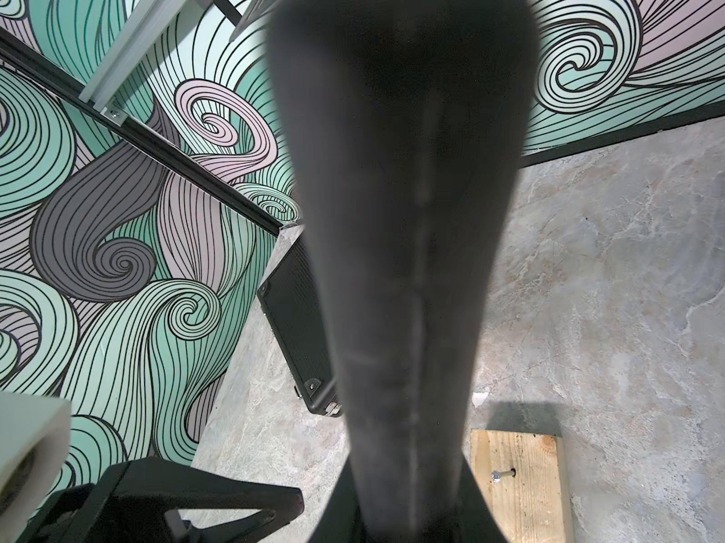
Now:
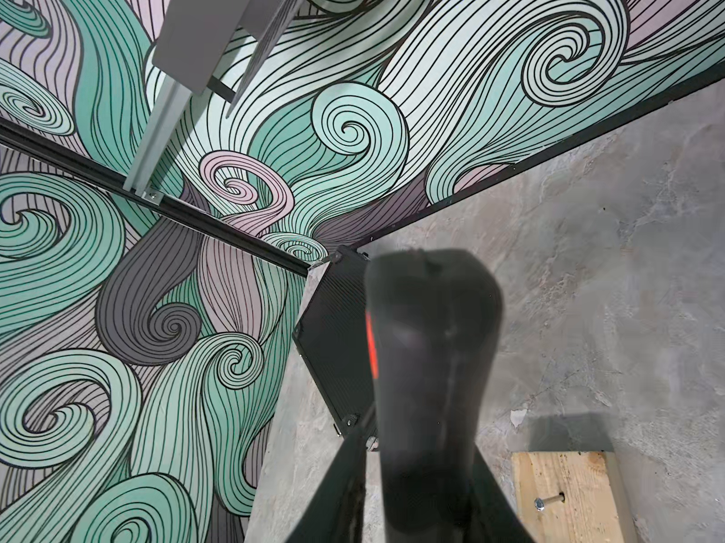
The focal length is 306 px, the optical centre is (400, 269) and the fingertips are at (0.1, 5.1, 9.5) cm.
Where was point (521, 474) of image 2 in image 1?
[478, 449]
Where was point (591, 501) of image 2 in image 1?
[539, 478]
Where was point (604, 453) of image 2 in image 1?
[556, 437]
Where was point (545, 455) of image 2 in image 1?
[502, 434]
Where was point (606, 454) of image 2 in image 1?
[557, 438]
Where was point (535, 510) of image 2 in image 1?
[487, 482]
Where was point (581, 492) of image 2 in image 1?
[531, 469]
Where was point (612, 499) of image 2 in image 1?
[557, 478]
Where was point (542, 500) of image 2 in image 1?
[496, 474]
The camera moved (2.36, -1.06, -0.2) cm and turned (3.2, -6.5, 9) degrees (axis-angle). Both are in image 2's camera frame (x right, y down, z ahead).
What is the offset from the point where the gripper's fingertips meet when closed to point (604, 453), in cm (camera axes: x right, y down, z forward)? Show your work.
Match in image 1: (556, 437)
Lens distortion: small, but non-square pixels can throw off triangulation
Depth ~ 24.6 cm
Right of the camera ~ 16.4 cm
Down from the camera ~ 13.9 cm
Offset = (right, down, depth) - fingertips = (16.4, 13.9, 24.6) - (0.1, 5.1, 9.5) = (16.3, 8.8, 15.1) cm
Is that point where the fingertips would close? no
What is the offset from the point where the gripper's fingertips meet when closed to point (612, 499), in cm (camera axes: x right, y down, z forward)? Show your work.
Match in image 1: (557, 478)
Lens distortion: small, but non-square pixels can throw off triangulation
Depth ~ 22.7 cm
Right of the camera ~ 15.7 cm
Down from the camera ~ 16.0 cm
Offset = (right, down, depth) - fingertips = (15.7, 16.0, 22.7) - (0.1, 5.1, 9.5) = (15.6, 10.9, 13.2) cm
Is that point where the fingertips would close? no
